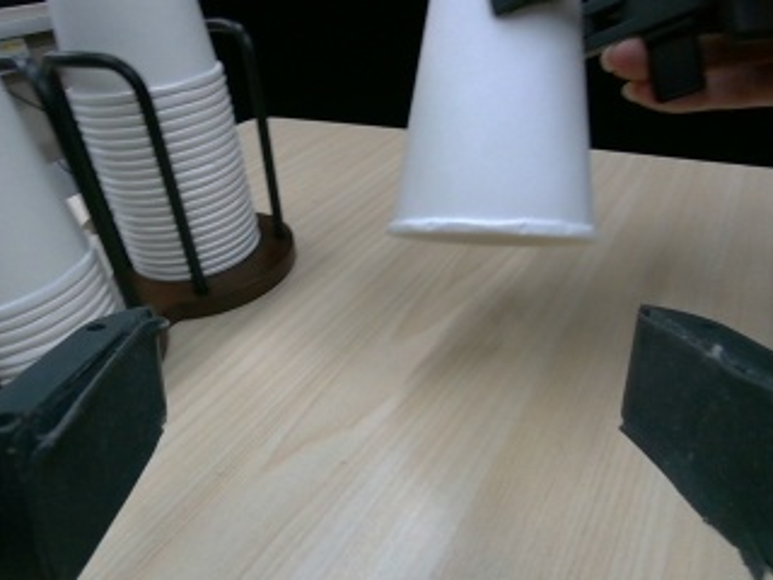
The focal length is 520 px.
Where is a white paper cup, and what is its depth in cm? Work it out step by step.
Location: (496, 175)
Edges: (411, 122), (585, 122)
Apparent span = 585 − 411 = 174 px
Actual span ≈ 5.9 cm
Depth = focal length × actual span / apparent span = 520 × 5.9 / 174 = 17.6 cm
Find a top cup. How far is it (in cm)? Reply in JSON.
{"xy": [143, 30], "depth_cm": 22.4}
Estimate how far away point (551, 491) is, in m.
0.173
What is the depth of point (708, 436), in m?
0.073
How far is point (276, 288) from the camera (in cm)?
29.1
